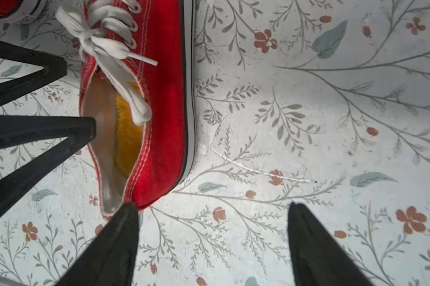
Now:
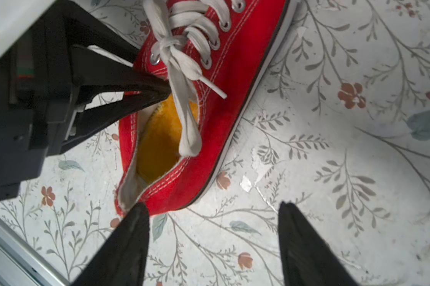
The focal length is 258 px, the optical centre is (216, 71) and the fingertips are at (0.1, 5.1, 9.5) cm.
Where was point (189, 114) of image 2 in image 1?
[132, 92]
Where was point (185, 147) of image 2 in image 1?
[138, 116]
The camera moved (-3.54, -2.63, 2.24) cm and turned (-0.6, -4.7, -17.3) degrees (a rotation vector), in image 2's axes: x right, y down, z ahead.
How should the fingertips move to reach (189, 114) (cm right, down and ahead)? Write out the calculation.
Same point in image 1: (132, 92)
Lens distortion: small
Without the rotation = (132, 92) rotated by (0.6, 4.7, 17.3) degrees = (153, 67)
Parallax in y = 67 - 114 = -47 px
Pixels from centre = 67 - 71 = -4 px
Depth = (focal length * move down - pixels from centre * move ahead) / parallax = (258 * (-2.63) - (-4) * 2.24) / (-47) = (-678.54 - (-8.96)) / (-47) = -669.58 / (-47) = 14.2 cm
Right of the camera ~ -1.5 cm
Down from the camera ~ 2.2 cm
Offset = (right, down, depth) - fingertips = (-1.5, 2.2, 14.2) - (0.1, 5.1, 9.5) = (-1.6, -2.9, 4.7) cm
Between the fingers? no
